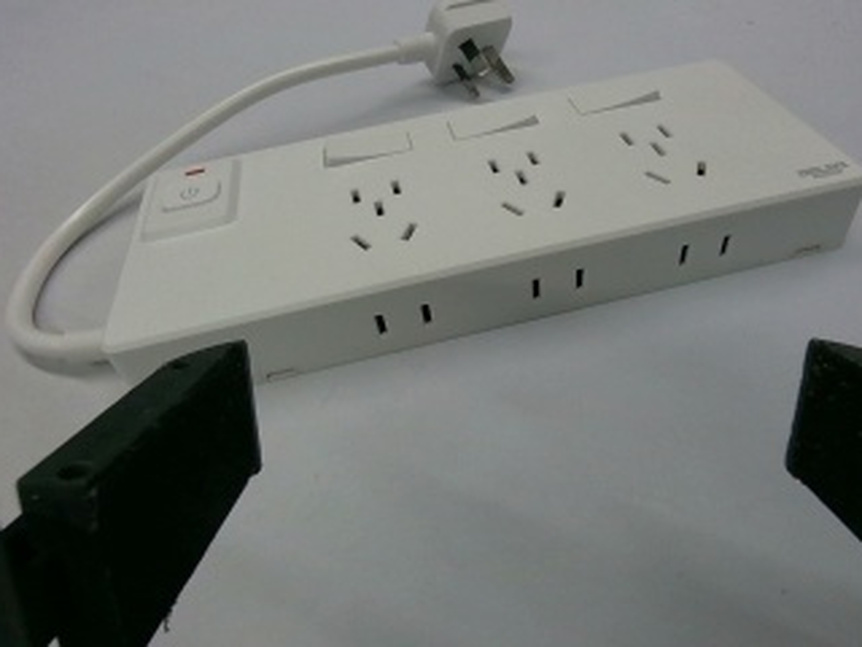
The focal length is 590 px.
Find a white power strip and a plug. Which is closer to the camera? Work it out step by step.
White power strip: at (491, 230), depth ~ 16.3 cm
Plug: at (470, 47), depth ~ 25.6 cm
Depths: 16.3 < 25.6
Closer to the camera: white power strip
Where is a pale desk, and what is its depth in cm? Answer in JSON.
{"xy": [545, 513], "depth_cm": 13.1}
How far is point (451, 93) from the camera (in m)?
0.27
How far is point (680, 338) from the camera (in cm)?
16.1
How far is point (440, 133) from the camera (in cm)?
20.0
